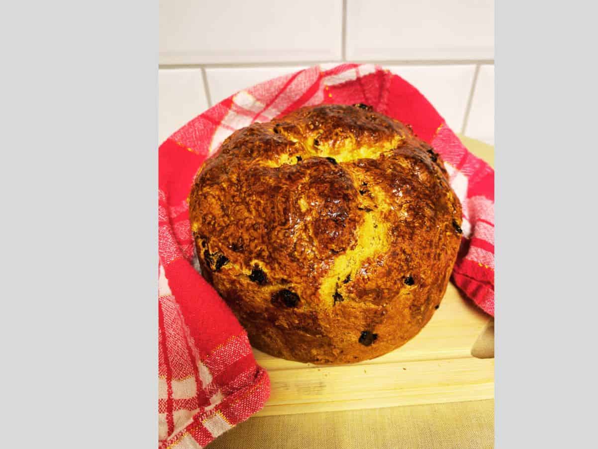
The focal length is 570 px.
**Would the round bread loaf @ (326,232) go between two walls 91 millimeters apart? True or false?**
false

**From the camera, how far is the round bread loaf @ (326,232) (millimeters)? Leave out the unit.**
398

